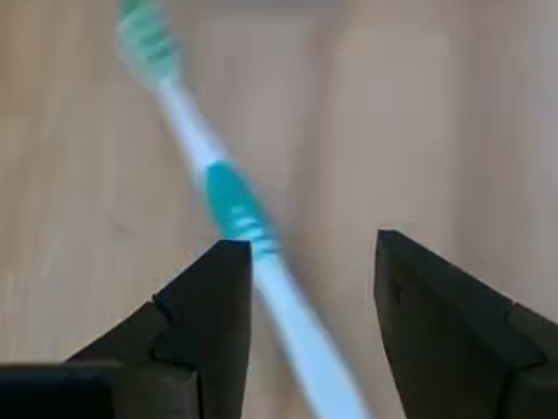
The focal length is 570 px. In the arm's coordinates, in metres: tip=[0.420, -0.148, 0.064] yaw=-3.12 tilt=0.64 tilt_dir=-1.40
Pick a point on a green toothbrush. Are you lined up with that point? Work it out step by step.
Green toothbrush: at (218, 188)
Spot straight below the gripper: (316, 275)
Offset right in the image ≈ -0.031 m
Offset up in the image ≈ 0.027 m
Image right, in the arm's axes = (cos(yaw), sin(yaw)) = (cos(-3.12), sin(-3.12)) = (-1.000, -0.022)
Image up, in the arm's axes = (-sin(yaw), cos(yaw)) = (0.022, -1.000)
Move = offset right × image right + offset up × image up = -0.031 × (-1.000, -0.022) + 0.027 × (0.022, -1.000) = (0.032, -0.026) m
Goal = tip + move = (0.420, -0.148) + (0.032, -0.026) = (0.452, -0.174) m
Distance to move = √(0.032² + (-0.026)²) = 0.041 m
Lined up (within 0.02 m)? 0.041 ≥ 0.02, so no
